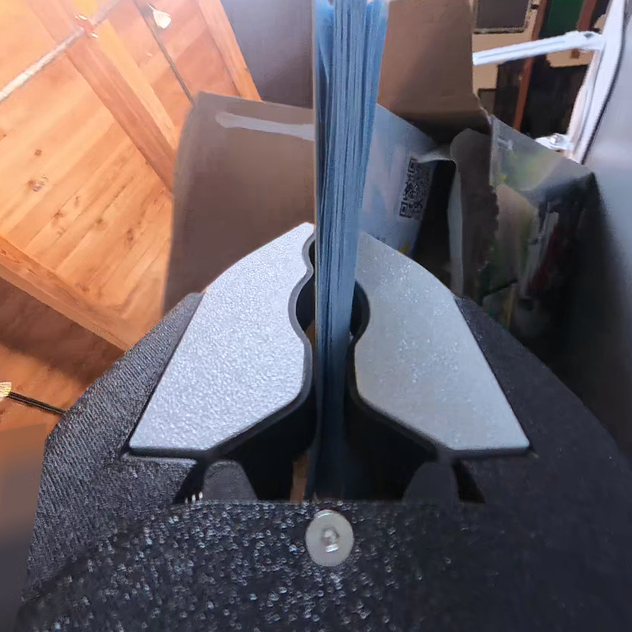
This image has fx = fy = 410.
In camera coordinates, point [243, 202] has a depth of 22 cm.
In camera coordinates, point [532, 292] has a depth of 26 cm.
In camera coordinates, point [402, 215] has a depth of 17 cm.
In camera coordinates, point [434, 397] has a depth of 7 cm.
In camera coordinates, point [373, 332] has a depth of 9 cm.
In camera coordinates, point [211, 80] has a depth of 341 cm.
